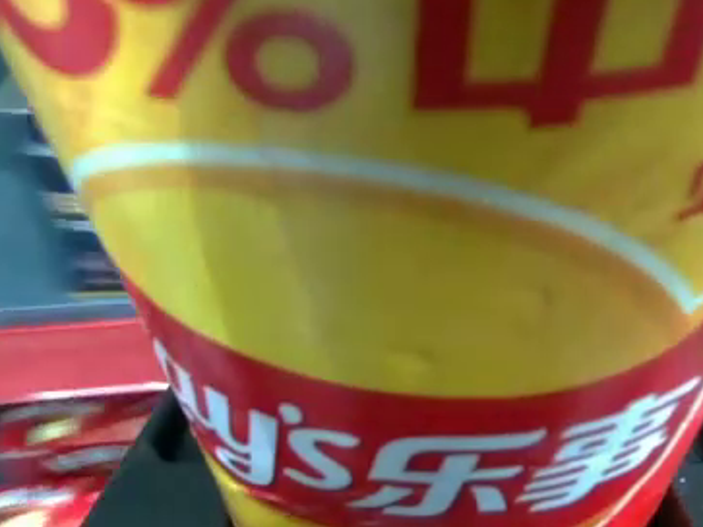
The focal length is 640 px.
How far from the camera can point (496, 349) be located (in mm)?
45

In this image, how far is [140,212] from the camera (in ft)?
0.147

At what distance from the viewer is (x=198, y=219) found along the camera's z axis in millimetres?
43

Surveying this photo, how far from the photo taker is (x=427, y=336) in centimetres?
4.4

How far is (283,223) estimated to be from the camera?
42 mm

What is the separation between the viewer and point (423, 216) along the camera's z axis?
4.0cm

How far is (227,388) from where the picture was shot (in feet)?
0.173

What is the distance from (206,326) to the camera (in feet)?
0.160

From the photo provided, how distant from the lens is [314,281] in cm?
4.3
